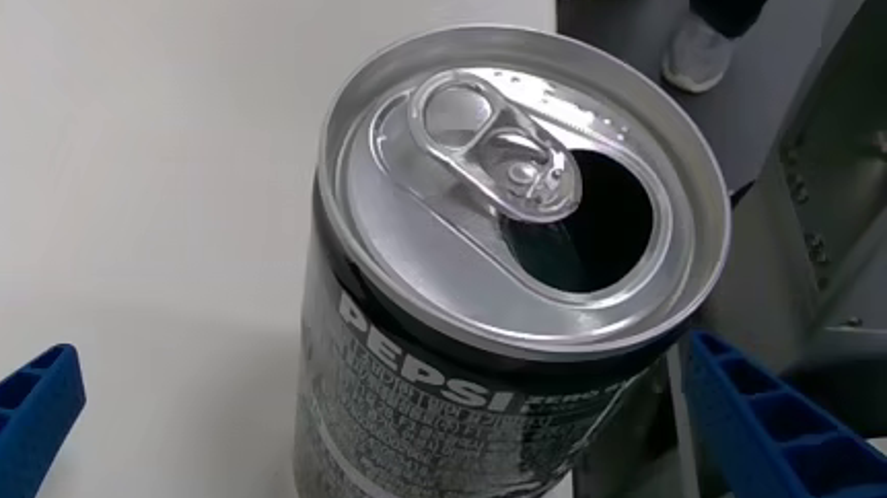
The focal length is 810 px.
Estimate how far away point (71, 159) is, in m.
0.223
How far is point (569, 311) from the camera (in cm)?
9.1
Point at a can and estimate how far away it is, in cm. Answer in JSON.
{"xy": [509, 295], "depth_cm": 9.2}
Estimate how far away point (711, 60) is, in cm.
147.6
